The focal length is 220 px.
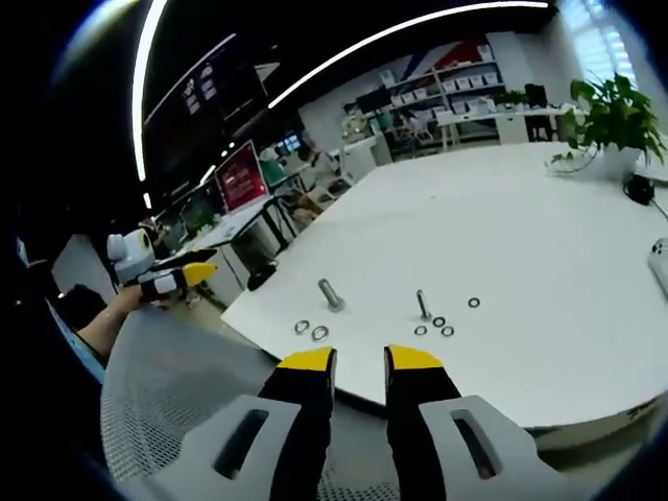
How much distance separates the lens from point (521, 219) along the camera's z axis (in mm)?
384

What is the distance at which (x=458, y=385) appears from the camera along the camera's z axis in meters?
0.207

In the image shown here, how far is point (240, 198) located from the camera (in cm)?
90.8

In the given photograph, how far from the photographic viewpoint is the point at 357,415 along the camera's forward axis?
0.228 meters

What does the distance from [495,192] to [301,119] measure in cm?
561.6

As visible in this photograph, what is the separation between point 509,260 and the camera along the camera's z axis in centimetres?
32.2

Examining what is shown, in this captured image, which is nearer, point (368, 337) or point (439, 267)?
point (368, 337)

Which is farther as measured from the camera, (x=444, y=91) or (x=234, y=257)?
(x=444, y=91)

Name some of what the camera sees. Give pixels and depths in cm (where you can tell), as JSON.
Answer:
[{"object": "grey mesh chair", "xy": [177, 386]}, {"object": "thick stud", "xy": [331, 295], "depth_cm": 41.2}]

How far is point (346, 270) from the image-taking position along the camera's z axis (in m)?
0.524

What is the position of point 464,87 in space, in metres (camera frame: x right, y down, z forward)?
(2.634, -3.657, 3.382)

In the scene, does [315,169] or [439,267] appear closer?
[439,267]

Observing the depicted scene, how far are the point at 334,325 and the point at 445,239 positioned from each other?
0.297 m

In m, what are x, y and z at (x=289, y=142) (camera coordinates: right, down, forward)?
(-1.411, -2.677, 4.865)

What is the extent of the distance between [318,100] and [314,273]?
5859mm

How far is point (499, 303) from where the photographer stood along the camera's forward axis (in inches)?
10.67

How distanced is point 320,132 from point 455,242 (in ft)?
18.744

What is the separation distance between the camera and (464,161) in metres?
0.834
